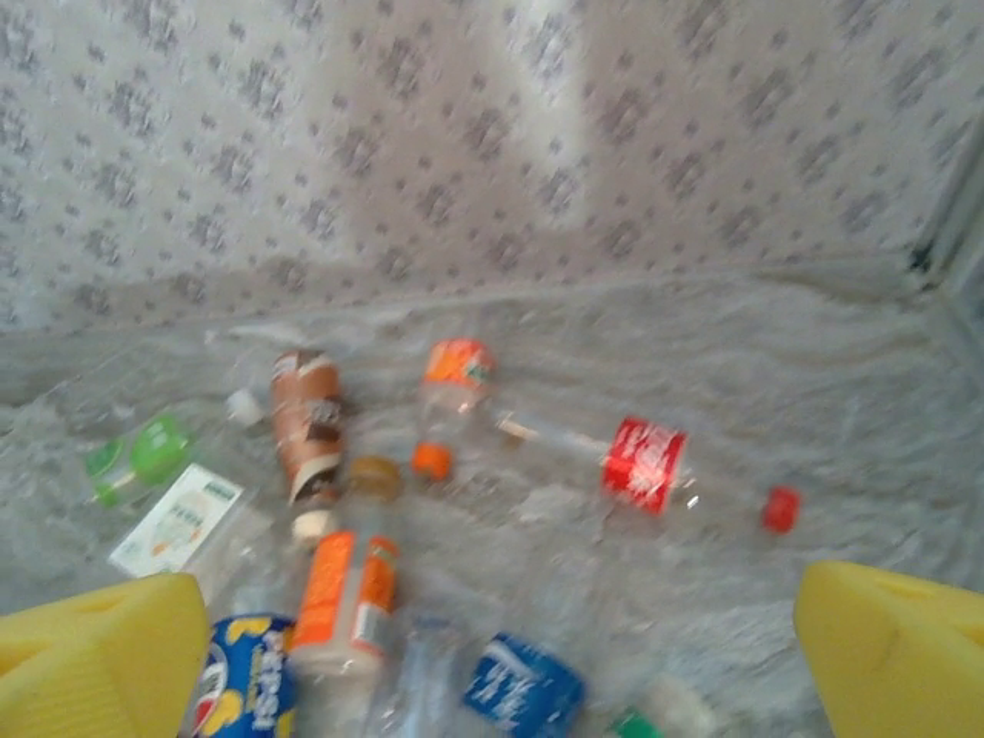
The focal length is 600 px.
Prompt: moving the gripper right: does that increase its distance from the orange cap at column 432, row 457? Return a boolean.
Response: true

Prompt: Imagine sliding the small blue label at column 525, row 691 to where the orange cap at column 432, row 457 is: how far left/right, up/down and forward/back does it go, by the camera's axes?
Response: 7 cm left, 11 cm up, 14 cm forward

